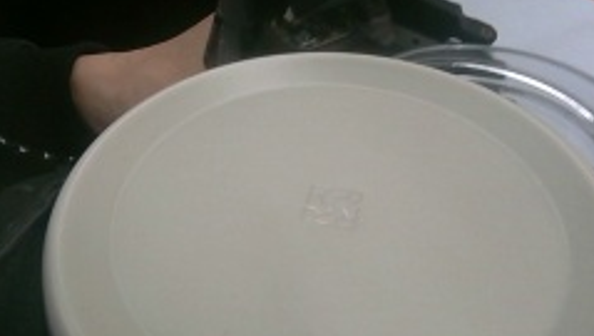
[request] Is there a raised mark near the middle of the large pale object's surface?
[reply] Yes, there is.
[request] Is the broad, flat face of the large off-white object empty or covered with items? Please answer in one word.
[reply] Empty
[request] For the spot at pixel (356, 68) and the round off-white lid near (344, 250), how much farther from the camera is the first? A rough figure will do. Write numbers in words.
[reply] three centimetres
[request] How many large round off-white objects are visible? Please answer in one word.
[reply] One
